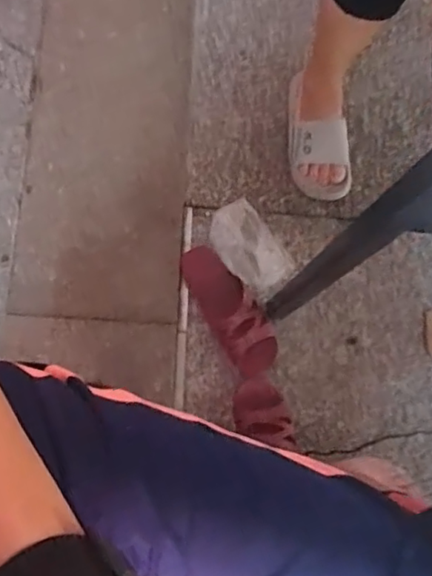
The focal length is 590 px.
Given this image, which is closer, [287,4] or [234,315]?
[234,315]

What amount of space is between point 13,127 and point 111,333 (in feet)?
1.383

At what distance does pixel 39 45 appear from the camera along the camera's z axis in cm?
108.0

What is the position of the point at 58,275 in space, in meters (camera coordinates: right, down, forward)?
(-0.272, -0.021, 0.998)

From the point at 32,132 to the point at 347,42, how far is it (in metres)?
0.579

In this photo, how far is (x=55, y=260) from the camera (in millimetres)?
1003

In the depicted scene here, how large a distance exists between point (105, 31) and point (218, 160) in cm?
33.4

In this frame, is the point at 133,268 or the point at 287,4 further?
the point at 287,4

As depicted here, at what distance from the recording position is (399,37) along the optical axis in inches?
46.95

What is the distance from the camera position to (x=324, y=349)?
3.419 ft

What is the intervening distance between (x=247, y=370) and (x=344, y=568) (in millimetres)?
588

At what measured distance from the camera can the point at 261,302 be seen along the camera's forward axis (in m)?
1.035

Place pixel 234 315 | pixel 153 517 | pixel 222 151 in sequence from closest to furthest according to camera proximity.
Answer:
1. pixel 153 517
2. pixel 234 315
3. pixel 222 151

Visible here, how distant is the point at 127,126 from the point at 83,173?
5.05 inches

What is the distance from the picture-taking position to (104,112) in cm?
108.1

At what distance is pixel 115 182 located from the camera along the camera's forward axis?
104.0cm

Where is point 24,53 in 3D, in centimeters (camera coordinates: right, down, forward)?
(-36.0, -44.0, 107.6)

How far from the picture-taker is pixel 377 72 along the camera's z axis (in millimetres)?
1215

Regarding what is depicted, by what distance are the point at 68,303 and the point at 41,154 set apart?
0.912ft

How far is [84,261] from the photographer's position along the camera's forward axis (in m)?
1.007

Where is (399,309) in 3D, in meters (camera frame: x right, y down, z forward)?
(0.331, 0.038, 1.093)

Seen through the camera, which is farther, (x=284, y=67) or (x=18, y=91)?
(x=284, y=67)

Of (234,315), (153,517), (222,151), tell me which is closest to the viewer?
(153,517)
